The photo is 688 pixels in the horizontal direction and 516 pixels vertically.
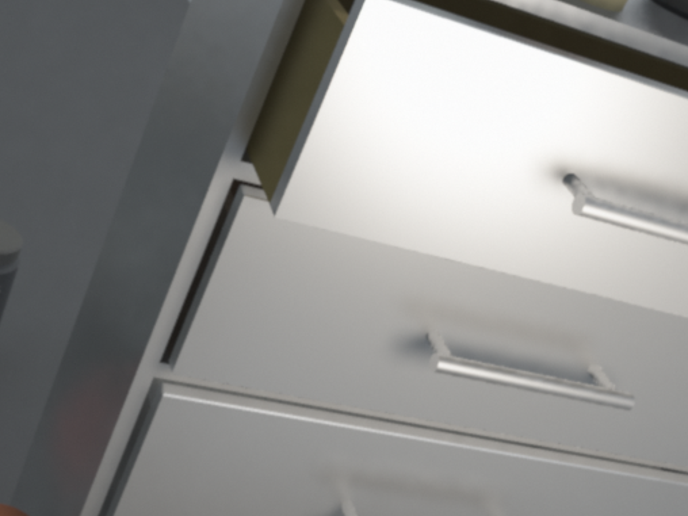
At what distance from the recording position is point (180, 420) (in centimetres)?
69.3

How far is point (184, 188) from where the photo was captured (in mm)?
672

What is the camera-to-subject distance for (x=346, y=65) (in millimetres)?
550

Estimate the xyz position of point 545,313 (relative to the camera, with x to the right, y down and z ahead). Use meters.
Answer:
(0.119, 0.033, 0.722)

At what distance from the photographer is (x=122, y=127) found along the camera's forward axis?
165.0 cm

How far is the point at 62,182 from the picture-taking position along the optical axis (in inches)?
56.78

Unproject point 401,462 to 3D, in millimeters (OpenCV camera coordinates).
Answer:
(35, 126, 755)

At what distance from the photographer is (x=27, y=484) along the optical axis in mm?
872

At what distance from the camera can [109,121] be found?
5.420 ft

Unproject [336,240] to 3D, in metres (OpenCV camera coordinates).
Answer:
(-0.004, -0.010, 0.656)

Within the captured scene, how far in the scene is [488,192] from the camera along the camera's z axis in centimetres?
60.6

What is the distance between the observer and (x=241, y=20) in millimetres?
643
